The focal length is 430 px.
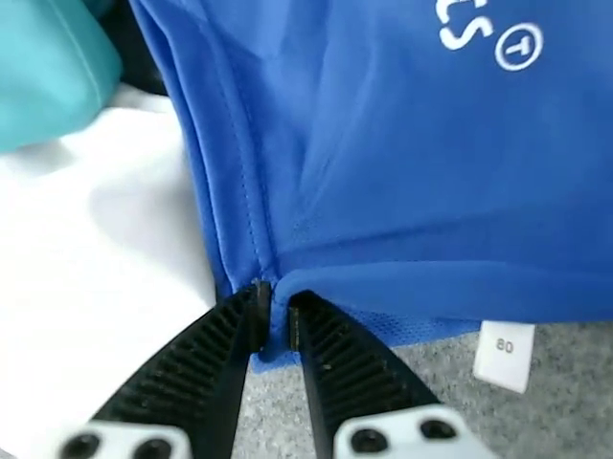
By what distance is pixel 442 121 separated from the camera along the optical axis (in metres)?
0.133

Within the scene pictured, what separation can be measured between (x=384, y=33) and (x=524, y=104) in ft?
0.155

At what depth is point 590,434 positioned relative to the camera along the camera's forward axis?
0.475ft

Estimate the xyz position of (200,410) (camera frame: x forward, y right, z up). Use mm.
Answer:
(82, -18, -35)

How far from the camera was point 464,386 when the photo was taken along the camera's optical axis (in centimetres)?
14.6

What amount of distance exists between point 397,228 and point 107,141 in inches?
3.76

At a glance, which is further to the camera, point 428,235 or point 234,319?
point 428,235

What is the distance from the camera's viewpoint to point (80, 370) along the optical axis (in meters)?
0.158

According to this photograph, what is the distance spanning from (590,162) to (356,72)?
0.246ft

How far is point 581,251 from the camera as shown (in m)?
0.135

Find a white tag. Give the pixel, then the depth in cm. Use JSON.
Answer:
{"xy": [505, 357], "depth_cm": 14.4}

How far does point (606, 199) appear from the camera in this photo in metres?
0.131

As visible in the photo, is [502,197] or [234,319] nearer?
[234,319]

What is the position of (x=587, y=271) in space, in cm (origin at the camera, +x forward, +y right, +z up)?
(13.5, 9.0, -1.5)

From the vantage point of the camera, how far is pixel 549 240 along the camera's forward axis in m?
0.135

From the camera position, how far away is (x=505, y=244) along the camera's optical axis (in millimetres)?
136

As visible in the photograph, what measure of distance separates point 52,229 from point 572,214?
168mm
